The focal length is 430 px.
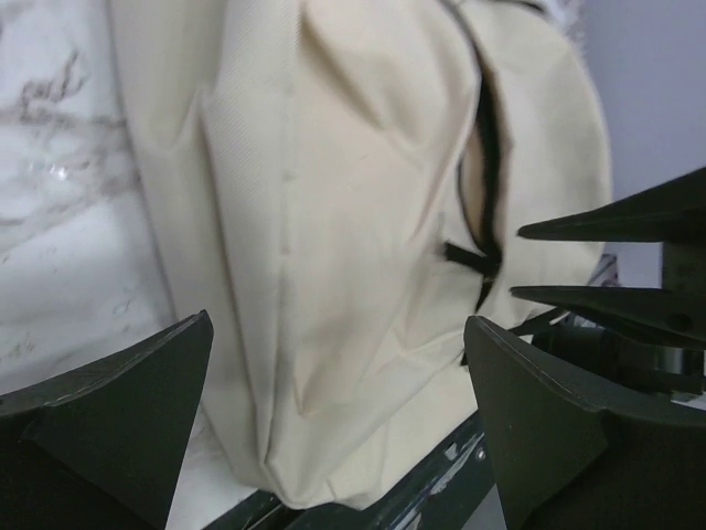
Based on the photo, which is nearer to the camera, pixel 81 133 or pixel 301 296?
pixel 81 133

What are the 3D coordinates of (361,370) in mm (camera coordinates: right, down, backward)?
(2, 53, -229)

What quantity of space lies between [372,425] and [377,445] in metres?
0.019

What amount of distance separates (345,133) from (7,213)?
154 millimetres

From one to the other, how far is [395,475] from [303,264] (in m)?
0.155

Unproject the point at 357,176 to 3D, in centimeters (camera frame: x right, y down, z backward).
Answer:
(0.1, -5.2, -23.7)

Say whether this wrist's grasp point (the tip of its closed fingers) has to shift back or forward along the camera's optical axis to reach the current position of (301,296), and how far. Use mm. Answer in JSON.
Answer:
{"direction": "forward", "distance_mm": 67}

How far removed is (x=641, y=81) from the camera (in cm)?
62.3

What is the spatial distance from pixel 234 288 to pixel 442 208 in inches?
5.50

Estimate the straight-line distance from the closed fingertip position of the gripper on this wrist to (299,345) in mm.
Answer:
72

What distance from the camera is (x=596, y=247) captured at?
0.399 m

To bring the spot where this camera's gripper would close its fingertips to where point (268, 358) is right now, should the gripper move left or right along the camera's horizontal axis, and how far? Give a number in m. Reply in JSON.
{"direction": "left", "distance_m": 0.030}

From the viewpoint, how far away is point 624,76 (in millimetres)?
633

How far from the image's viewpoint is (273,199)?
159mm

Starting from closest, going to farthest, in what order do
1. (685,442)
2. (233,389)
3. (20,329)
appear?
(685,442), (20,329), (233,389)

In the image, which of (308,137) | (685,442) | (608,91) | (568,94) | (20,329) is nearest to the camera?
(685,442)

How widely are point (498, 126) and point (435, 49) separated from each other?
7.0 cm

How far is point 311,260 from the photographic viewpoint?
21.9 centimetres

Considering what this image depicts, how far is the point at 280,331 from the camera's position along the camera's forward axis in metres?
0.181

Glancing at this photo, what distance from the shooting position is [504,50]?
31.6 cm

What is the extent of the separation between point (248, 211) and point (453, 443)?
294mm

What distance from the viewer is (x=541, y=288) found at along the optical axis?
226 mm

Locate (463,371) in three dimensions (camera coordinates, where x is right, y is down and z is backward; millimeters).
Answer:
(81, 76, -326)

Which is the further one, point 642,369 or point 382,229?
point 642,369

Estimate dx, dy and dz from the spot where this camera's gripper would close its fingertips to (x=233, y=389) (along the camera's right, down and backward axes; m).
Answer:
(-0.048, 0.034, -0.044)

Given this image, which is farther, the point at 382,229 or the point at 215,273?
the point at 382,229

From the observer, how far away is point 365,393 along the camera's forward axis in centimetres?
23.9
